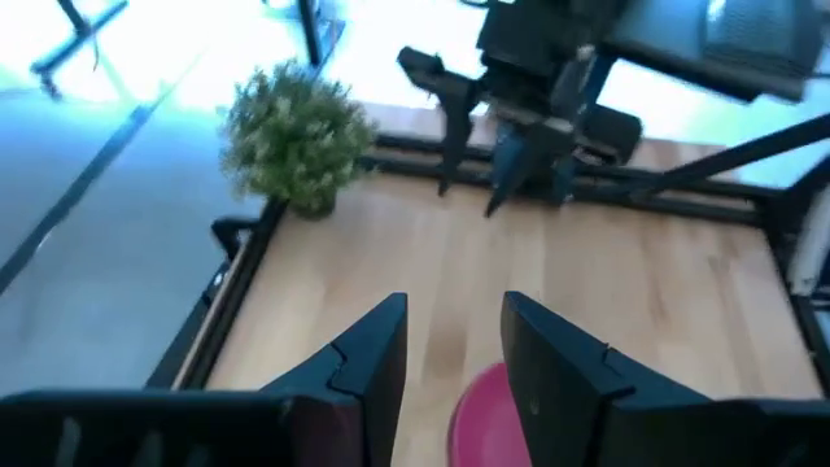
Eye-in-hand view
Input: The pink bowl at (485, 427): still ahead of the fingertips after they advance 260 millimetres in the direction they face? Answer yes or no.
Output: no
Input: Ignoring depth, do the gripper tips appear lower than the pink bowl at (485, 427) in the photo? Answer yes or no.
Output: No.
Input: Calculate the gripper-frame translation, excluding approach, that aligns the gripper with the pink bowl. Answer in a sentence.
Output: Pointing the fingers straight at the pink bowl calls for a shift of 47 millimetres right and 220 millimetres down.
